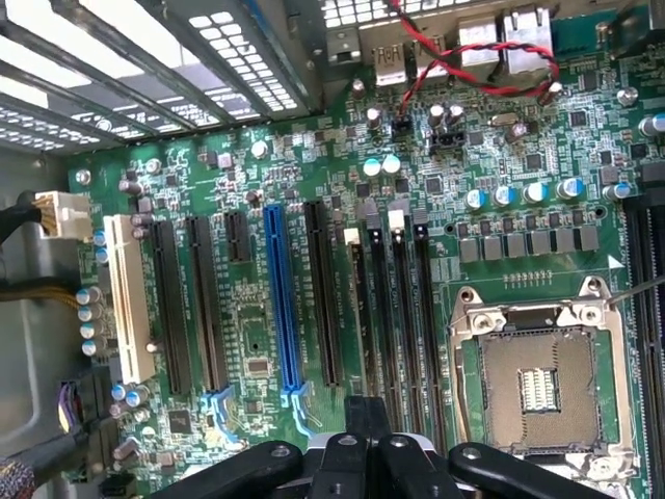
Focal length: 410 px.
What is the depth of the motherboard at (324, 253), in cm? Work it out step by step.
Actual span ≈ 27.8 cm
Endpoints: (79, 252), (630, 255)
Span in pixels = sqrt((630 - 79)^2 + (255 - 252)^2) = 551 px
Distance = focal length * actual span / span in pixels = 410 * 27.8 / 551 = 20.7 cm
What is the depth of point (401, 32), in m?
0.169
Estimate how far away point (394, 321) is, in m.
0.198
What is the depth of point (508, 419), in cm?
19.2
